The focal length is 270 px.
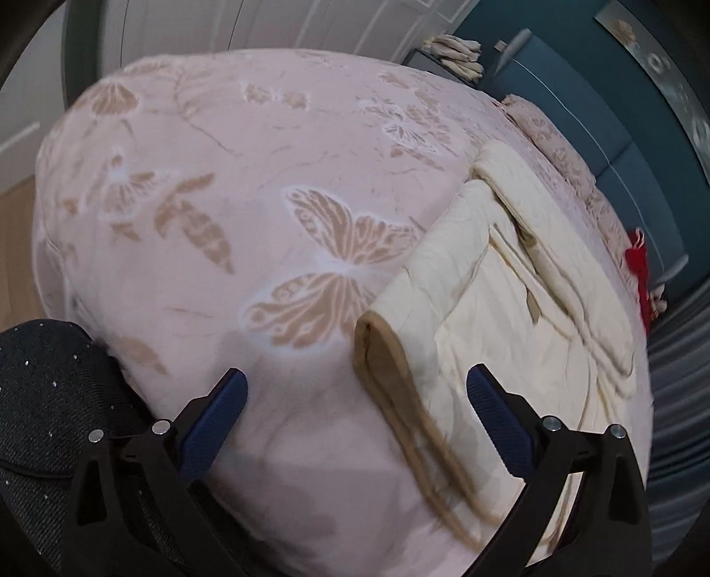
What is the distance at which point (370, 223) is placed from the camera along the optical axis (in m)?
0.179

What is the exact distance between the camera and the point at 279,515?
8.5cm

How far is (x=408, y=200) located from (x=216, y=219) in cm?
15.0

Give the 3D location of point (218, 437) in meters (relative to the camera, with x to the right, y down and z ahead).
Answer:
(-0.046, 0.050, 0.074)

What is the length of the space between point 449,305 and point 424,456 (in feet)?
0.279

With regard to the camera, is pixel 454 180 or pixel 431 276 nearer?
pixel 431 276

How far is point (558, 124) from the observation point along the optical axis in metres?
1.048

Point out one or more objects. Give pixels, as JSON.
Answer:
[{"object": "cream quilted garment", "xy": [510, 284]}]

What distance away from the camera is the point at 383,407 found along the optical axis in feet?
0.398

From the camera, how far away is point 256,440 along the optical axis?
0.311 feet

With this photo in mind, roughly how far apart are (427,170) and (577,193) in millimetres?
1314

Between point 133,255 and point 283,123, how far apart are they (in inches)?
6.22

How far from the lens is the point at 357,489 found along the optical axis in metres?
0.102

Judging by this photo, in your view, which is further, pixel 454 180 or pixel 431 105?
pixel 431 105

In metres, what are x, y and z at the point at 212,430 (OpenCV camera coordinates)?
(-0.045, 0.045, 0.070)

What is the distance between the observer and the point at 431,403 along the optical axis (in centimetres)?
11.3

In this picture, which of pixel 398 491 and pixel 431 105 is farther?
pixel 431 105

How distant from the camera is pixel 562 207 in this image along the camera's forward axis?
59.7 cm
